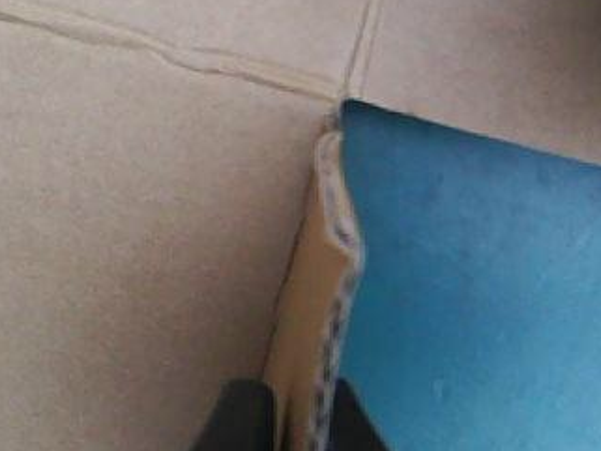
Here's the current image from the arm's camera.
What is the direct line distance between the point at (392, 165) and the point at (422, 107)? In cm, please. Around 1.2 centimetres.
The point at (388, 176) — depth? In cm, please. Around 17.8 centimetres.
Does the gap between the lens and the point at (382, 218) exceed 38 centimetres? No.
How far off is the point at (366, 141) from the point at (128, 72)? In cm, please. Around 4.8 centimetres.
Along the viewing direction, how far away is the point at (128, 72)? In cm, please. Around 17.7 centimetres.
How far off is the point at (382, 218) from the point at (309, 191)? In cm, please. Around 1.6 centimetres.
